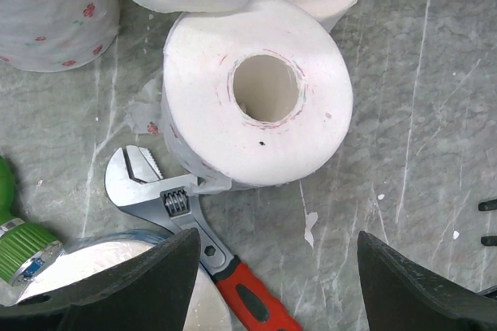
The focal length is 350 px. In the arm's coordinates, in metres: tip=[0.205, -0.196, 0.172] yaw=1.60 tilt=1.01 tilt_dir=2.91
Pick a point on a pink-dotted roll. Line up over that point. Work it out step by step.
Pink-dotted roll: at (45, 36)
Spot straight below the gripper: (212, 229)
Error right in the picture ~ -0.114 m
Error up in the picture ~ 0.118 m
Picture right, in the arm's axes = (cos(yaw), sin(yaw)) = (cos(1.60), sin(1.60)) = (-0.029, 1.000)
Picture up, in the arm's axes = (-sin(yaw), cos(yaw)) = (-1.000, -0.029)
Move = error right * picture right + error up * picture up = -0.114 * (-0.029, 1.000) + 0.118 * (-1.000, -0.029) = (-0.115, -0.117) m
Target = tip + move = (0.205, -0.196) + (-0.115, -0.117) = (0.090, -0.313) m
Length of the move = sqrt((-0.115)**2 + (-0.117)**2) = 0.164 m
Lined up already (within 0.02 m)? 0.164 >= 0.02, so no
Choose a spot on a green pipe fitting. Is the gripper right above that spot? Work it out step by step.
Green pipe fitting: at (14, 241)
Spot straight below the gripper: (212, 229)
Error right in the picture ~ -0.131 m
Error up in the picture ~ -0.007 m
Picture right, in the arm's axes = (cos(yaw), sin(yaw)) = (cos(1.60), sin(1.60)) = (-0.029, 1.000)
Picture up, in the arm's axes = (-sin(yaw), cos(yaw)) = (-1.000, -0.029)
Move = error right * picture right + error up * picture up = -0.131 * (-0.029, 1.000) + (-0.007) * (-1.000, -0.029) = (0.011, -0.131) m
Target = tip + move = (0.205, -0.196) + (0.011, -0.131) = (0.216, -0.327) m
Length of the move = sqrt(0.011**2 + (-0.131)**2) = 0.131 m
Lined up (within 0.02 m)? 0.131 >= 0.02, so no
